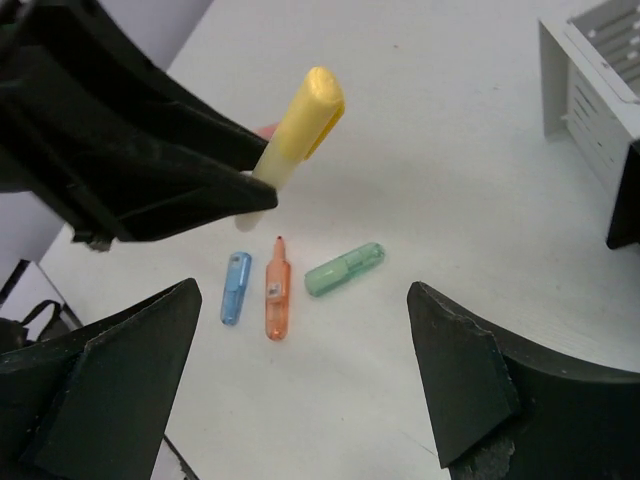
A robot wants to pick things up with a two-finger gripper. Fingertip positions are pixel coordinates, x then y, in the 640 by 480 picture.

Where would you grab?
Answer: [[263, 289], [297, 282]]

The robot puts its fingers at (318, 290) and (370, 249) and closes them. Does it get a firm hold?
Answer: No

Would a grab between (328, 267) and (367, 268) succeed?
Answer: No

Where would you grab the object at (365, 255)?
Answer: [[338, 250], [351, 290]]

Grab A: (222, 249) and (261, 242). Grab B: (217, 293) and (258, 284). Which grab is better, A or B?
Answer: B

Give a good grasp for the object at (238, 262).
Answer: [[222, 289], [252, 288]]

